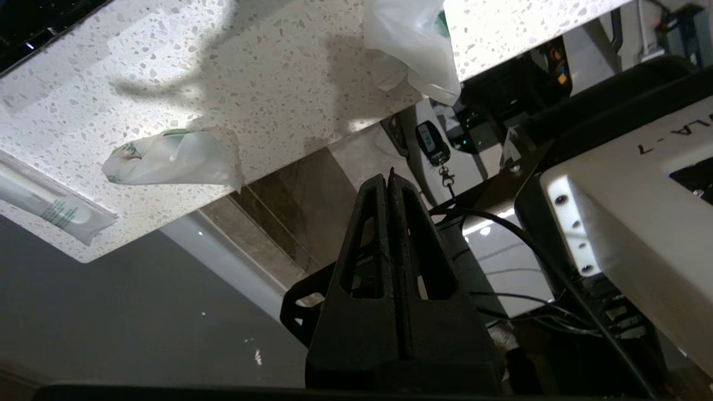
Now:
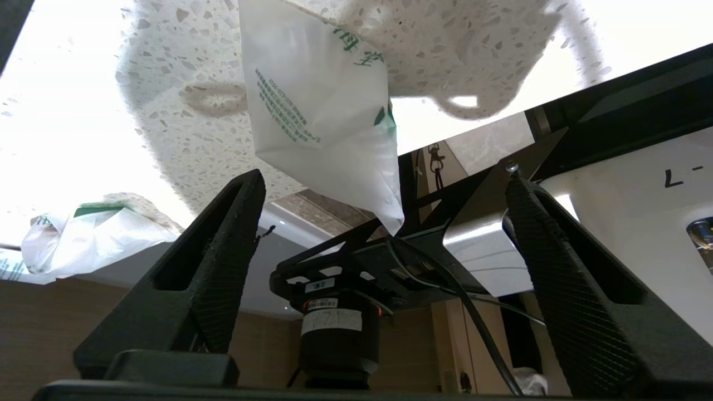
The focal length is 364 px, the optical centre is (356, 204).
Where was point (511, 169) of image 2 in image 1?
[514, 169]
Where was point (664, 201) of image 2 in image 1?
[643, 162]
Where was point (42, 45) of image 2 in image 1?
out of view
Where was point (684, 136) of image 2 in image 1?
[644, 126]
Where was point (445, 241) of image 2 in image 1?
[464, 232]
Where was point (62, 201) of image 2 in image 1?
[156, 123]
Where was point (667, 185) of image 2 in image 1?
[642, 153]
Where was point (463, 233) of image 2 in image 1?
[480, 221]
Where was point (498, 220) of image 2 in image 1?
[510, 206]
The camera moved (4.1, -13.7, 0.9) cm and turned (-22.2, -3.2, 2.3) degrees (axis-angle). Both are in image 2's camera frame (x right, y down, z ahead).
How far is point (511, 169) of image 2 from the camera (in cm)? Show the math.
In image 1: (514, 169)
Lens distortion: small
Without the rotation = (514, 169) rotated by (22.2, 3.2, -2.3) degrees = (557, 1)
Parallax in y = 1 - 169 = -168 px
Pixels from centre = 1 - 204 = -203 px
Depth = (focal length * move down - pixels from centre * move ahead) / parallax = (364 * (-13.7) - (-203) * 0.9) / (-168) = (-4986.8 - (-182.7)) / (-168) = -4804.1 / (-168) = 28.6 cm
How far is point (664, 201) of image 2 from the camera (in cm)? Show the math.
In image 1: (643, 162)
Lens distortion: small
Without the rotation = (643, 162) rotated by (22.2, 3.2, -2.3) degrees = (718, -18)
Parallax in y = -18 - 201 = -219 px
Pixels from centre = -18 - 204 = -222 px
Depth = (focal length * move down - pixels from centre * move ahead) / parallax = (364 * (-13.7) - (-222) * 0.9) / (-219) = (-4986.8 - (-199.8)) / (-219) = -4787 / (-219) = 21.9 cm
